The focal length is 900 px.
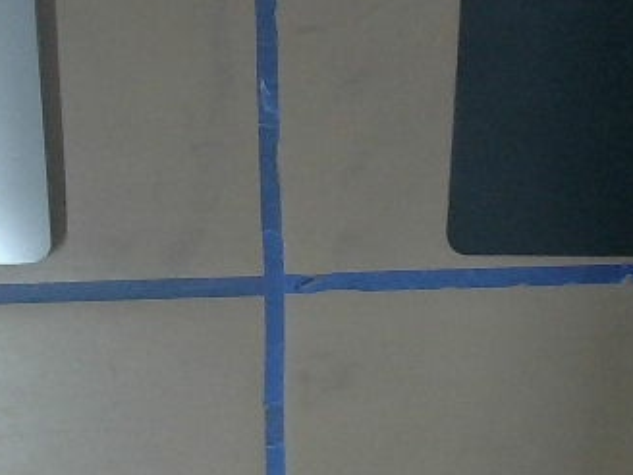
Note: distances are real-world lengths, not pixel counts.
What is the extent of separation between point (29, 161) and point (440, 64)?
19.7 centimetres

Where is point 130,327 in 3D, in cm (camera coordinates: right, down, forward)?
(-9.2, 4.4, 43.8)

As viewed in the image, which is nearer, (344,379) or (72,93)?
(72,93)

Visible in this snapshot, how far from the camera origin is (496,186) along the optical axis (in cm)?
44.3

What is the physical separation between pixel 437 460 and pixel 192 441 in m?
0.127

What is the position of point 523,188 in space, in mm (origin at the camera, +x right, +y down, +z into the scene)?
(99, -23, 444)

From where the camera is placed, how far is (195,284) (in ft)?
1.437

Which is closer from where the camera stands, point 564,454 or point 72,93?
point 72,93

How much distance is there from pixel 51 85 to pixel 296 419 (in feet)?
0.660

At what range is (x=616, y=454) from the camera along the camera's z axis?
469 millimetres

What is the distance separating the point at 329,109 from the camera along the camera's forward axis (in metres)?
0.432

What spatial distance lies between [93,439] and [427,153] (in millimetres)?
218

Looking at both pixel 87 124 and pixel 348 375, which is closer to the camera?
pixel 87 124

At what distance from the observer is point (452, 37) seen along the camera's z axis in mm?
431

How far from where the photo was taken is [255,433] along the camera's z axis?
17.76 inches

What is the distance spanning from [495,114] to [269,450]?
199mm

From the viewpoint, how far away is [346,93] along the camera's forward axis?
43.2 cm

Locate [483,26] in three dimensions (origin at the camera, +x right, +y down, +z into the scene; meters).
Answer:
(0.076, -0.097, 0.432)

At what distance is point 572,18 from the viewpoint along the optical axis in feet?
1.422

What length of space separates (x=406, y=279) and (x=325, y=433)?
0.293 feet

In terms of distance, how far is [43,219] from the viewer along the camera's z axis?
1.382ft
